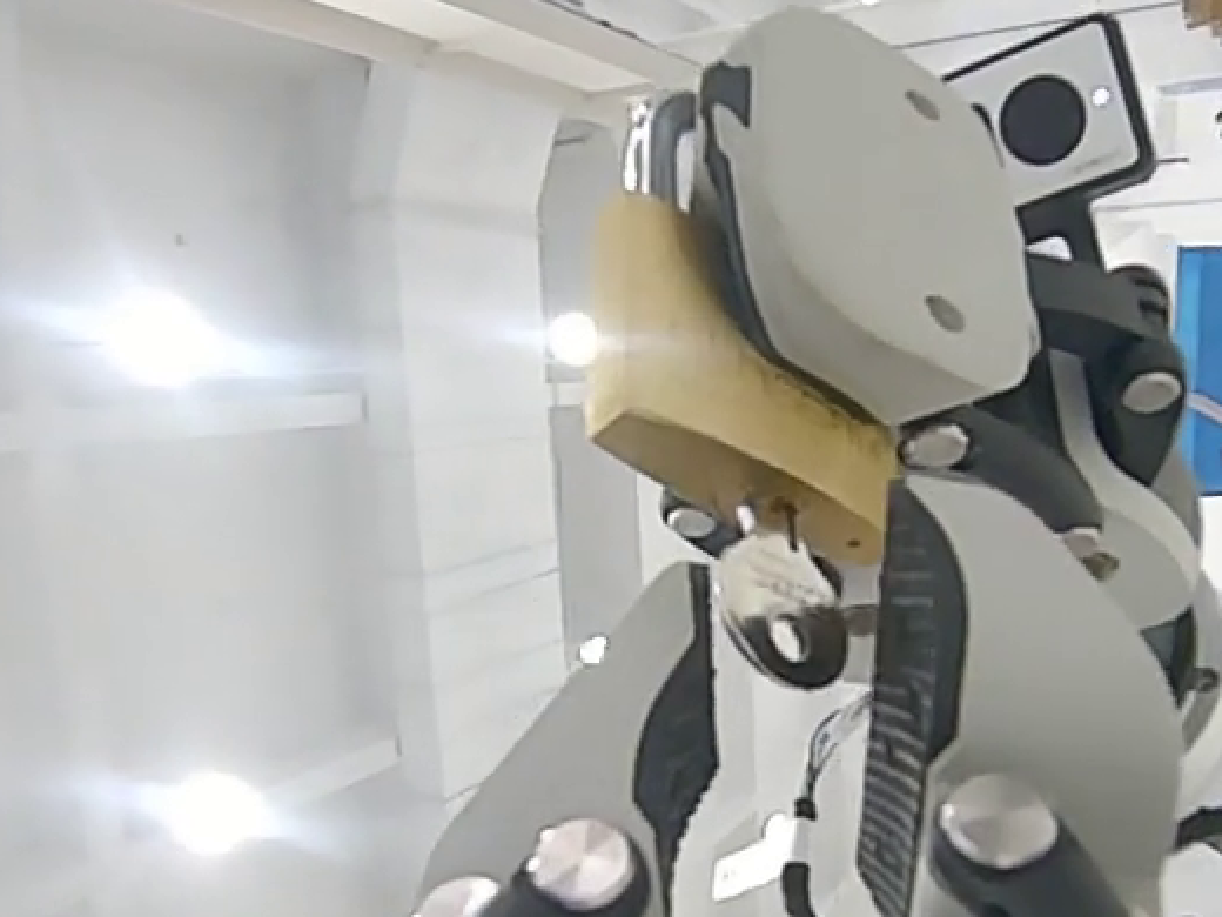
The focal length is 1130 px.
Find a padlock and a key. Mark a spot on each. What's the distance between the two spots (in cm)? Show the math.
Padlock: pixel (717, 370), depth ≈ 15.2 cm
Key: pixel (781, 607), depth ≈ 15.6 cm
Gap in the image plane ≈ 3.3 cm
Depth gap = 15.6 − 15.2 = 0.4 cm
Total distance = √(gap in the image plane² + depth gap²) = √(3.3² + 0.4²) = 3.3 cm
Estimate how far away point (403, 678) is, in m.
4.243
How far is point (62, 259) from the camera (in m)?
3.135
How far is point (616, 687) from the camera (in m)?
0.129
